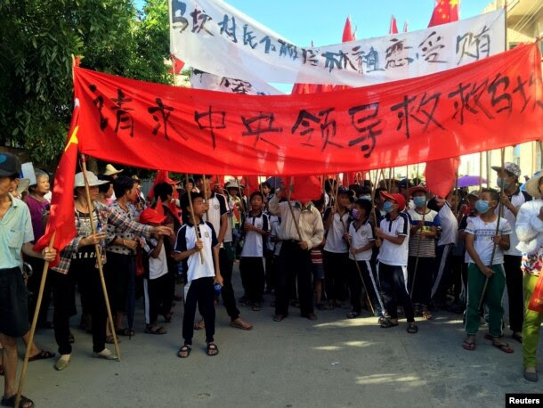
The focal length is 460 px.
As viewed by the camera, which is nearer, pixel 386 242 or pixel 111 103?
pixel 111 103

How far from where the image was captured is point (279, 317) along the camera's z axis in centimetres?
593

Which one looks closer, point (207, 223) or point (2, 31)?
point (207, 223)

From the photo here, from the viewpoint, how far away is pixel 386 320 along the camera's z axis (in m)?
5.58

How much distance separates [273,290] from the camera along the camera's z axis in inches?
307

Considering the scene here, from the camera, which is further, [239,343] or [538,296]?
[239,343]

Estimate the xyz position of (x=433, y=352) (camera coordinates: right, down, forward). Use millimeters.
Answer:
(1645, 1501, 4707)

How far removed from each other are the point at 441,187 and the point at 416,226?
632 millimetres

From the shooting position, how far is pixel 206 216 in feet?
17.1

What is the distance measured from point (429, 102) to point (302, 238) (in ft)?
7.51

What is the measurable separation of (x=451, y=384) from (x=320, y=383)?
1.10 m

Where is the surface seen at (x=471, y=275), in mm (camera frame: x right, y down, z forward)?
(2077, 745, 4832)

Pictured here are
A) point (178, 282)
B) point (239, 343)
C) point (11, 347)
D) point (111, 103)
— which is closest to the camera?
point (11, 347)

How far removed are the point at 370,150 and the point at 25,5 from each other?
545 cm

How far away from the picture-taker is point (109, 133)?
4.29m

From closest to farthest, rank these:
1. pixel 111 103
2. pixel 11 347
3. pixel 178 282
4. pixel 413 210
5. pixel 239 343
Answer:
1. pixel 11 347
2. pixel 111 103
3. pixel 239 343
4. pixel 413 210
5. pixel 178 282

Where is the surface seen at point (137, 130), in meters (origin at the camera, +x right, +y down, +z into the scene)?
(-1.26, -0.69, 4.38)

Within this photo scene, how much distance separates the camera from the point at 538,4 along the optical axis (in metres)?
17.6

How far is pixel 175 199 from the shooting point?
7.33 m

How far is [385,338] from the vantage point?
5152mm

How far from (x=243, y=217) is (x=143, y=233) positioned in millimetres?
3695

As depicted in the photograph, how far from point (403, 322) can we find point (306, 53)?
11.3 feet

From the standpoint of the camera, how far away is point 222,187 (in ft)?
28.6
